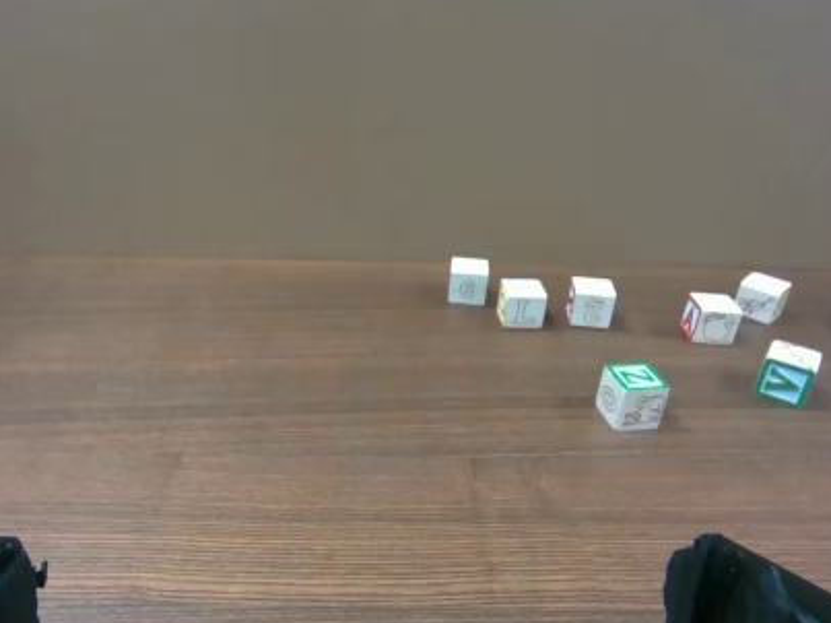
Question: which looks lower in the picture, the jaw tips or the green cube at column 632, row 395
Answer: the jaw tips

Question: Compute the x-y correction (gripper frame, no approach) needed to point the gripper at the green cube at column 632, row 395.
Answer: right 6.4 inches; down 5.3 inches

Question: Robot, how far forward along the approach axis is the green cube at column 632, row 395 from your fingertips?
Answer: 10.7 inches

